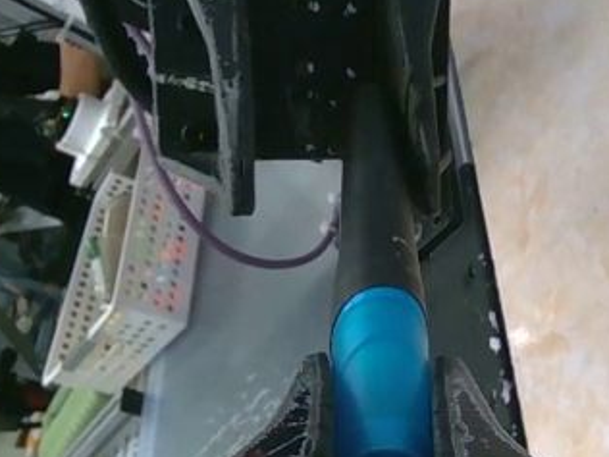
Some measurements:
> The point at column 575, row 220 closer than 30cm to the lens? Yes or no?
no
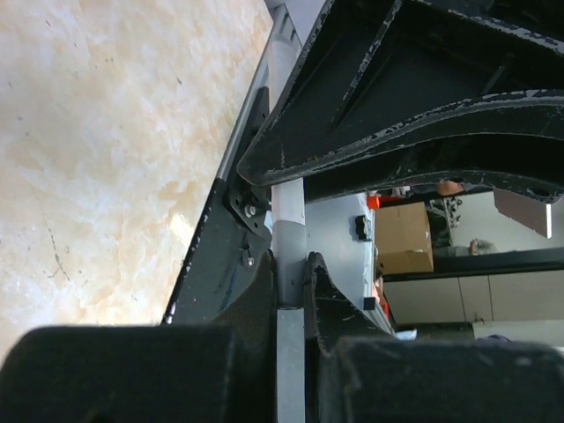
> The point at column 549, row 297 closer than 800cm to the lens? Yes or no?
yes
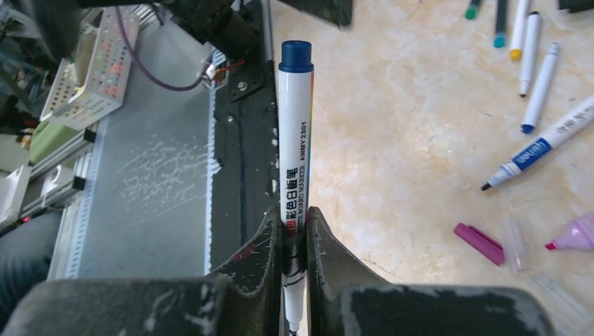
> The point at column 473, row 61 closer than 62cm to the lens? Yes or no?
yes
